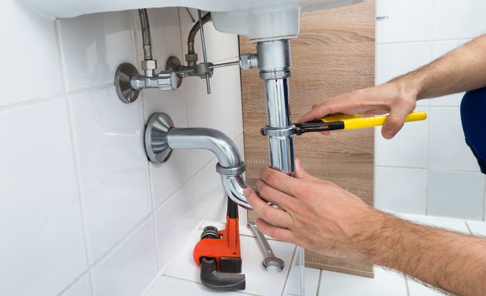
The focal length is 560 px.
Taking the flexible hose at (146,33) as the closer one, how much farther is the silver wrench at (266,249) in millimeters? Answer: 136 millimeters
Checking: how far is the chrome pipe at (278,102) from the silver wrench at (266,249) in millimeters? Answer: 293 millimeters
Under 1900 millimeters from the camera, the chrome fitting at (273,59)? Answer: yes
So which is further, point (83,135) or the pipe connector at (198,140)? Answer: the pipe connector at (198,140)
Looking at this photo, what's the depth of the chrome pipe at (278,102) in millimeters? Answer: 811 millimeters
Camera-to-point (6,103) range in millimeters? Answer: 662 millimeters
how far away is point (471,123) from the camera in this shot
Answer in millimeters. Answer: 1154 millimeters
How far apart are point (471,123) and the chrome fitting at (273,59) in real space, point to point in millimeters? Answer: 563 millimeters
